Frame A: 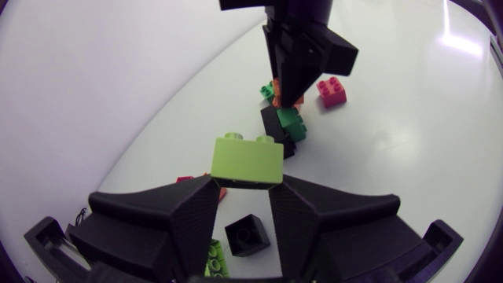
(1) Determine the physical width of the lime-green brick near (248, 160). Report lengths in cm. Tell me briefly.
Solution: The lime-green brick near (248, 160): about 1.9 centimetres.
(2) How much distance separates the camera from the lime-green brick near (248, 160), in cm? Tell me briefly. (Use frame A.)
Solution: About 8.1 centimetres.
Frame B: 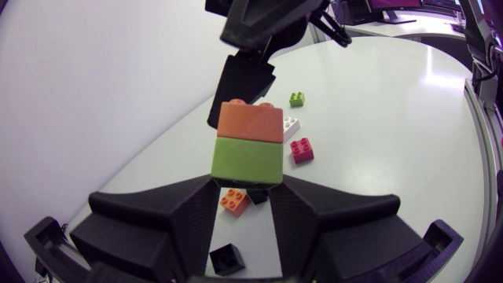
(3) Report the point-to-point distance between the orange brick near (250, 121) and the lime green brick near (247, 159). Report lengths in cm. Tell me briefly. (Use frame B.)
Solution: Roughly 1.9 centimetres in a straight line.
